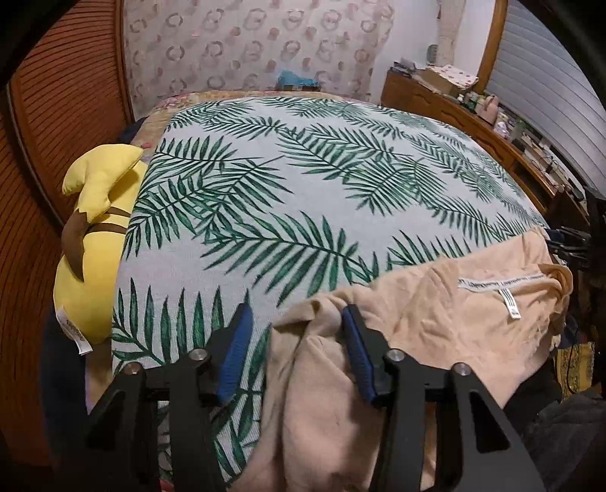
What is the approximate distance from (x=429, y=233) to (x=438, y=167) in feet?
0.52

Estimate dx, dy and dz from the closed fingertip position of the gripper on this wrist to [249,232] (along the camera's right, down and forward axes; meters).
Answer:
(-0.033, -0.050, 0.030)

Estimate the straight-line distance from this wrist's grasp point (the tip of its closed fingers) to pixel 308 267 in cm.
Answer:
3.3

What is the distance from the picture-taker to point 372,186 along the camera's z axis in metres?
0.21

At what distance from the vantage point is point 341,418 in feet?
0.28

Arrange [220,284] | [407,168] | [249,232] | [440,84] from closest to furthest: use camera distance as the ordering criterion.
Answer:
1. [220,284]
2. [249,232]
3. [407,168]
4. [440,84]

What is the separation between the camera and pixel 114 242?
23.8 centimetres

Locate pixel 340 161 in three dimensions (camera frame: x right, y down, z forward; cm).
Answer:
(4.6, -9.9, 23.2)

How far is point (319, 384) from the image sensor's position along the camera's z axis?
0.307 ft

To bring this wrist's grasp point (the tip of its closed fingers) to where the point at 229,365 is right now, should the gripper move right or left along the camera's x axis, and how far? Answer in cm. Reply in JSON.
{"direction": "left", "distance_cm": 2.4}

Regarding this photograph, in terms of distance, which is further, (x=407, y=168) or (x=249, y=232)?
(x=407, y=168)

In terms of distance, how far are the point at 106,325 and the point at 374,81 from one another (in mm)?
2560

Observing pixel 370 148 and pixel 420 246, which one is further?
pixel 370 148

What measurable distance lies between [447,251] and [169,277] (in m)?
0.22

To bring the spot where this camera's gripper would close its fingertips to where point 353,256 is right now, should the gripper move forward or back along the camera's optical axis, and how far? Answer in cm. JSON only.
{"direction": "forward", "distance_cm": 2.8}

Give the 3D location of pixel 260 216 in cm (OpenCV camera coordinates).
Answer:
(-2.7, -2.8, 17.1)

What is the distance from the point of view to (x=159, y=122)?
741mm

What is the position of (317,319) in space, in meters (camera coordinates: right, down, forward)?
(0.011, 0.033, 0.114)

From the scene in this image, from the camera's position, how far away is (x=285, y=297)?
0.14 metres

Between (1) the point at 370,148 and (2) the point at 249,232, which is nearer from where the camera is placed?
(2) the point at 249,232

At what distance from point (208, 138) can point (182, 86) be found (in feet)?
6.35

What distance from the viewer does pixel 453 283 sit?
139 millimetres

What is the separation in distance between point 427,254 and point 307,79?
82.79 inches

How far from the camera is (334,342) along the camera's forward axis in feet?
0.35

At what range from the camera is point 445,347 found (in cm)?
10.5

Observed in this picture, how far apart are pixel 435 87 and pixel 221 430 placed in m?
2.19

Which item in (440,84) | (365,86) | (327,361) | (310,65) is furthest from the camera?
(365,86)
